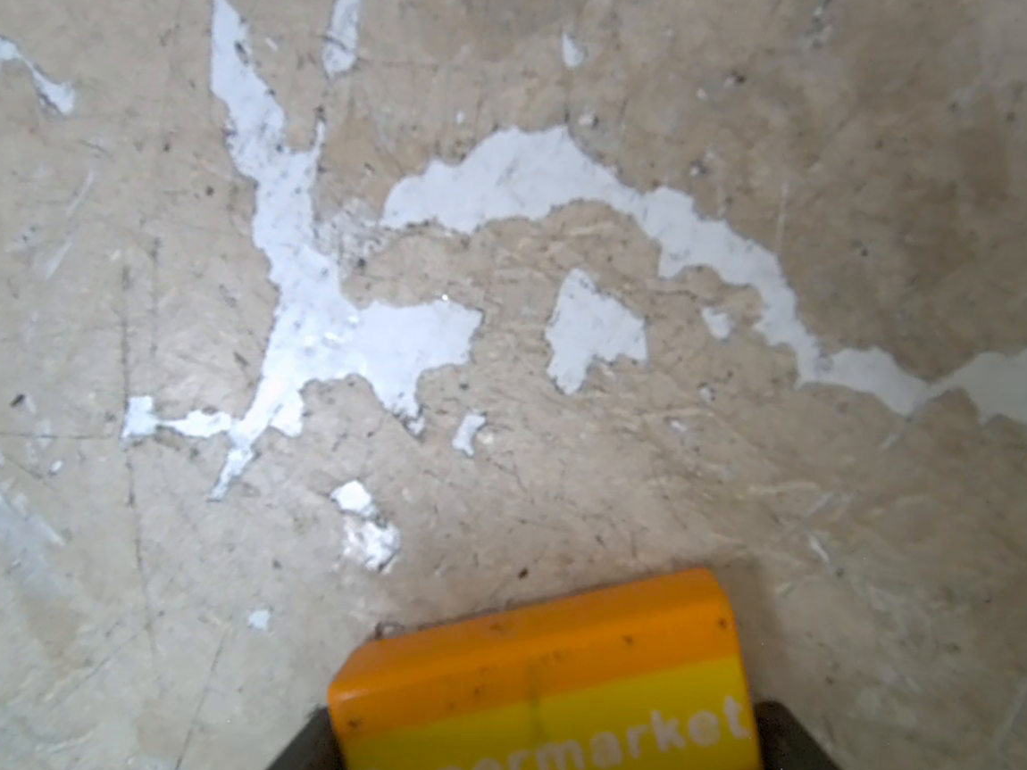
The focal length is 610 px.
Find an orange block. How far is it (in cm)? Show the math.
Position in the image: (561, 721)
Edge pixels: (347, 767), (745, 681)
Apparent size = sqrt((745 - 347)**2 + (767 - 681)**2) = 407 px
True size ~ 5.7 cm
Distance = focal length * true size / apparent size = 610 * 5.7 / 407 = 8.5 cm
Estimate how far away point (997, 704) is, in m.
0.10
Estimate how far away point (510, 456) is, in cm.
9.5
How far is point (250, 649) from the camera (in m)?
0.10
